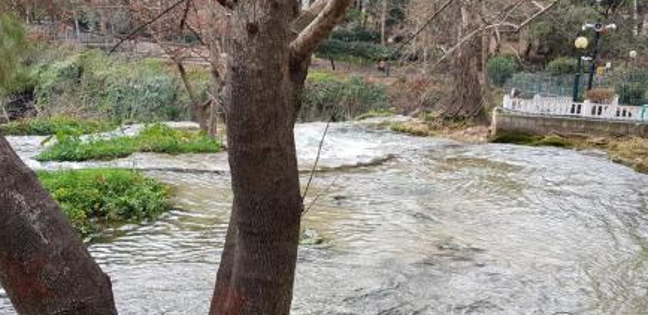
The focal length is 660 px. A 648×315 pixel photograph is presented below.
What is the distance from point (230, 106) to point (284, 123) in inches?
6.0

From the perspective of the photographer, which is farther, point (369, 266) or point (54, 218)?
point (369, 266)

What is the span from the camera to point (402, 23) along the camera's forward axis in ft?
86.0

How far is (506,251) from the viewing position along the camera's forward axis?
758 centimetres

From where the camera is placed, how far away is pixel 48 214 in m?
1.68

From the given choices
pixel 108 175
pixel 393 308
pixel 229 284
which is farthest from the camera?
pixel 108 175

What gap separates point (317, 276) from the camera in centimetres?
645

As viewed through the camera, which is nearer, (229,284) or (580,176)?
(229,284)

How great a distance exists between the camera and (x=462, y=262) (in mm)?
7108

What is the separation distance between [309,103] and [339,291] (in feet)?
67.8

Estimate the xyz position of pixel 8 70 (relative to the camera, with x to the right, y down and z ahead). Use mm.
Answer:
(-2914, -799, 6018)

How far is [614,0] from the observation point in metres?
24.2

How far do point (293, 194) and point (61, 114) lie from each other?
20.6 meters

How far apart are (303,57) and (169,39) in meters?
16.2

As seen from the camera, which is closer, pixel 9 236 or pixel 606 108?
pixel 9 236

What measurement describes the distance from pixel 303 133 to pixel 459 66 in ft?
19.4

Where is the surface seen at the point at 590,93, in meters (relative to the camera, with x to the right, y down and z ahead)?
(7.27, -1.75, 18.02)

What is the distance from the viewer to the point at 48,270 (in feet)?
5.39

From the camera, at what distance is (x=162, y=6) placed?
12.5 metres

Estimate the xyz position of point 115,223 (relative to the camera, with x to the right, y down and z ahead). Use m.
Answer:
(-2.60, 0.82, 8.16)

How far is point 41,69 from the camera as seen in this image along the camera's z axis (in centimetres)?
2108

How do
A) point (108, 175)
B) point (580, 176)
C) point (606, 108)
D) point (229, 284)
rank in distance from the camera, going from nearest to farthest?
1. point (229, 284)
2. point (108, 175)
3. point (580, 176)
4. point (606, 108)

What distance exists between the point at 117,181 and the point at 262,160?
7.96 metres
